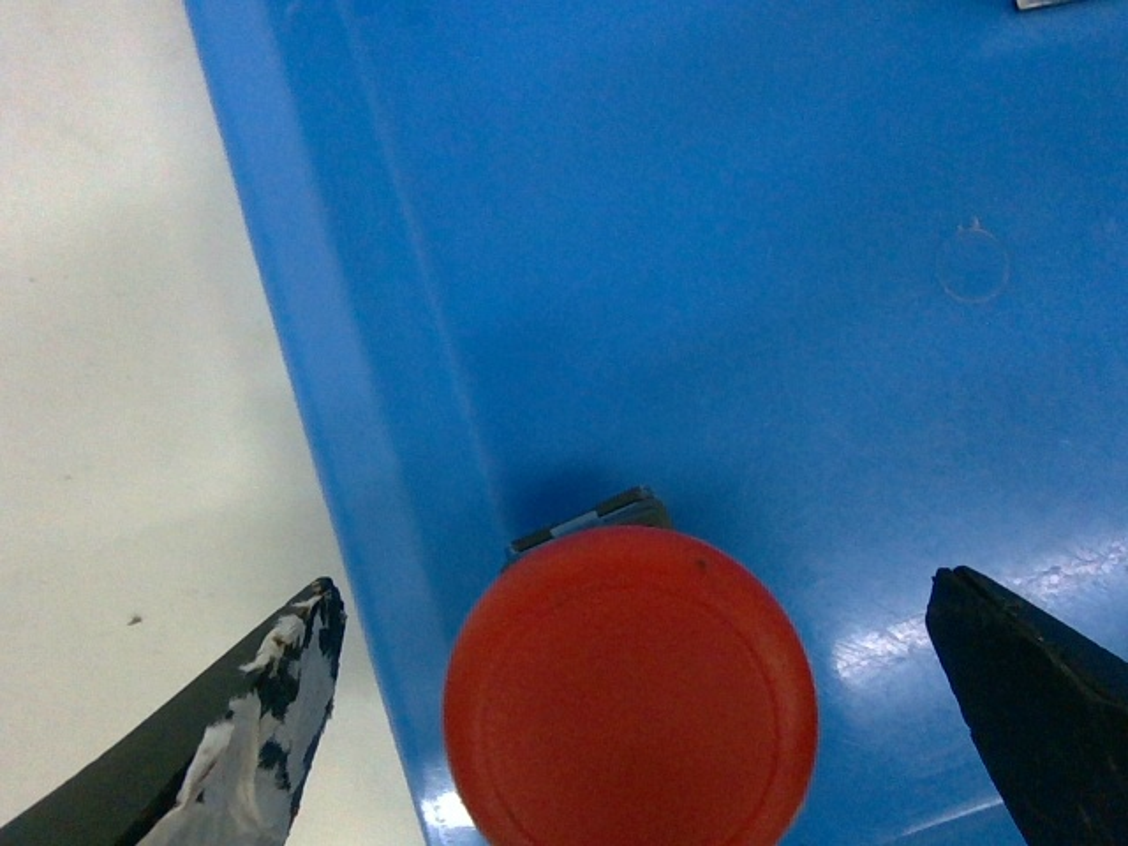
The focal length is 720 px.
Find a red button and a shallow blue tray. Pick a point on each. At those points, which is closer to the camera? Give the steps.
Red button: pixel (630, 690), depth ~ 7.7 cm
Shallow blue tray: pixel (704, 214), depth ~ 15.7 cm
Comparison: 7.7 < 15.7
Closer: red button
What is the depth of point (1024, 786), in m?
0.083
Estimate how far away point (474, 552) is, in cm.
14.1
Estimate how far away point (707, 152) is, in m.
0.159
